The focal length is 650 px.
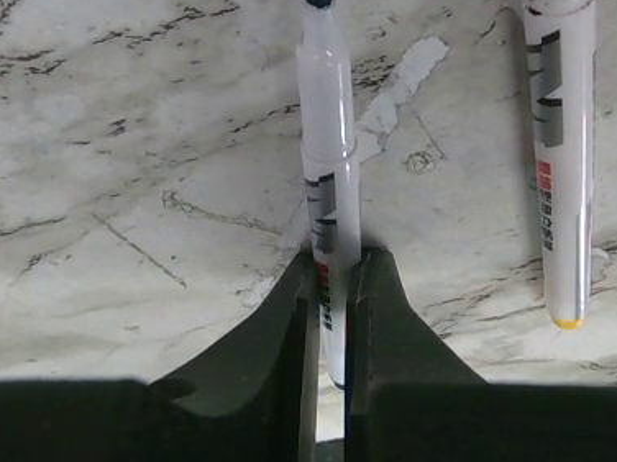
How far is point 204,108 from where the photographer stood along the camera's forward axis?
11.0cm

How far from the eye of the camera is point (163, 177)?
0.125 metres

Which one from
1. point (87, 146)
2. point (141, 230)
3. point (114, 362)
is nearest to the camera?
point (87, 146)

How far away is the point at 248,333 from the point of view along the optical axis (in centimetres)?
9.6

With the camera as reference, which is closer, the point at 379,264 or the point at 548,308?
the point at 379,264

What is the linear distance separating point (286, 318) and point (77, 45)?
0.173ft

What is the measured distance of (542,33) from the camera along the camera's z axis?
8.6cm

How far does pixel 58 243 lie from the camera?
0.144 meters

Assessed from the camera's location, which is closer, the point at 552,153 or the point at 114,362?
the point at 552,153

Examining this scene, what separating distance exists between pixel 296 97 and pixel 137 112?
27 mm

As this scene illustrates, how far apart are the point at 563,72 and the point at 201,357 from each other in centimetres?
6.5

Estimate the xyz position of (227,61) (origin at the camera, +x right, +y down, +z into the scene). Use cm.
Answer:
(-1.3, -2.7, 10.2)

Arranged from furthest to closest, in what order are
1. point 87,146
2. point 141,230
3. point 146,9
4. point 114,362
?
point 114,362, point 141,230, point 87,146, point 146,9

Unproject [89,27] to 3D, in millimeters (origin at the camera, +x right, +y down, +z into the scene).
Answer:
(-32, -30, 97)

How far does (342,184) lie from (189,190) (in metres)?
0.031

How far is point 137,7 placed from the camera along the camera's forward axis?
94 mm

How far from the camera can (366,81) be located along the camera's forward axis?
0.105 meters

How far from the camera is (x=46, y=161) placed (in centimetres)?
12.2

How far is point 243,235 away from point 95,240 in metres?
0.031

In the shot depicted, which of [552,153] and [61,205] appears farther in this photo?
[61,205]

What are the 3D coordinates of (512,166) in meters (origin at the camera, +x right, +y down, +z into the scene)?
(0.040, -0.013, 0.122)

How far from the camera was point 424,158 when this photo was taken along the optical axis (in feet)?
0.395
